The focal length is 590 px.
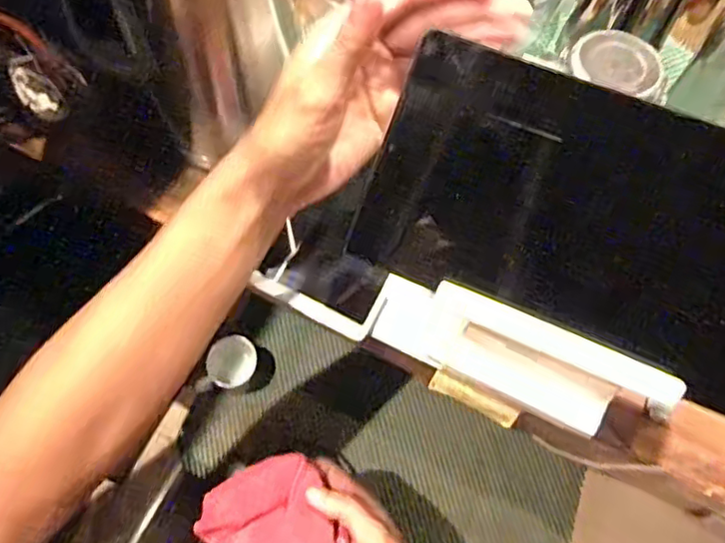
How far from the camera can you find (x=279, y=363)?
721 mm

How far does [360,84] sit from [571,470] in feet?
1.812

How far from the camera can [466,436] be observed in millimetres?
712

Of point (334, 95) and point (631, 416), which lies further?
point (631, 416)

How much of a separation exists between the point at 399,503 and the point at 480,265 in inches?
15.04

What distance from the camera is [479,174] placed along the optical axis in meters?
0.416

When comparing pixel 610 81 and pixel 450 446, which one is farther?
pixel 450 446

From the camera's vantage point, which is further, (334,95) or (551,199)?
(551,199)

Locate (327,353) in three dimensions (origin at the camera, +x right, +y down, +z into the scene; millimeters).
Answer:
(-43, 96, 729)

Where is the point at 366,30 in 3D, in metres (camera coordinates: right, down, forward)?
(0.002, -0.107, 0.248)

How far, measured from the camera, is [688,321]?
0.322 m

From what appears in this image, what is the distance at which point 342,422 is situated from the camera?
0.712 metres

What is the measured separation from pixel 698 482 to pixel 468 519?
1.044 feet

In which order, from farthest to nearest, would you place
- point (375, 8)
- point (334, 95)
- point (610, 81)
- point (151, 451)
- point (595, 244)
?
point (151, 451) → point (610, 81) → point (595, 244) → point (334, 95) → point (375, 8)

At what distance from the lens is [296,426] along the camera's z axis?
707mm

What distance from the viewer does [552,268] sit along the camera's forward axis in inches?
15.32

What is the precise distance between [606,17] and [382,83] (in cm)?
28.8

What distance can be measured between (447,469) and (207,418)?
0.281m

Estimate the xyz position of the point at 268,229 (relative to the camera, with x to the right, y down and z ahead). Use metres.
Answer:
(-0.055, -0.026, 0.338)

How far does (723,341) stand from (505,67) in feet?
0.699

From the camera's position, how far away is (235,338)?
26.83 inches

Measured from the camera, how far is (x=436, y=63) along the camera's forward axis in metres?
0.277

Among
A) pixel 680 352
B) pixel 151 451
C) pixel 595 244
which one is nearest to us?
pixel 680 352
